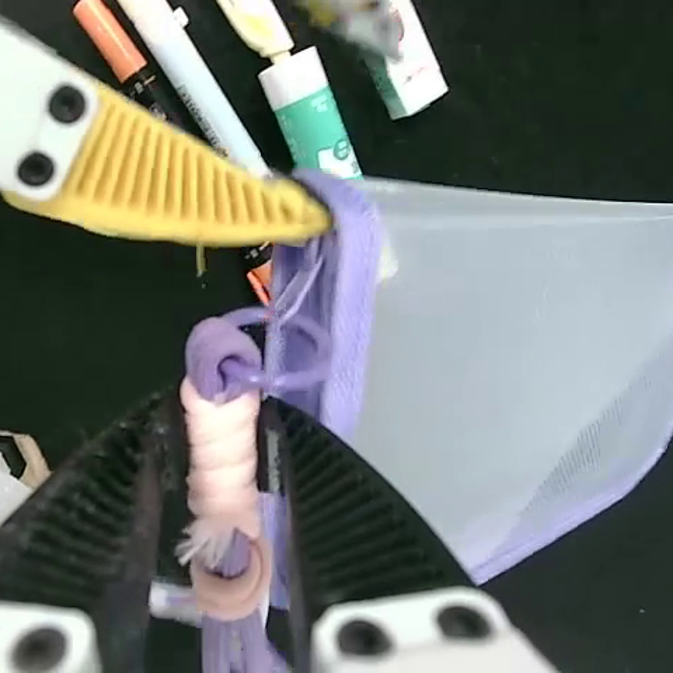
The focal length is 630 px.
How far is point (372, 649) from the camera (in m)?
0.076
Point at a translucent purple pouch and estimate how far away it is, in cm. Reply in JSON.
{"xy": [516, 338], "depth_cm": 25.3}
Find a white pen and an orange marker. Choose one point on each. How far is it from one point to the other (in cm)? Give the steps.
White pen: at (177, 77), depth: about 20.8 cm
Orange marker: at (117, 48), depth: about 20.3 cm
Difference across the image: about 2.0 cm
Depth difference = 20.8 - 20.3 = 0.5 cm
Straight-line distance = sqrt(difference across the image^2 + depth difference^2) = sqrt(2.0^2 + 0.5^2) = 2.1 cm
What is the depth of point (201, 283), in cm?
23.7
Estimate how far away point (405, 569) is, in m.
0.086
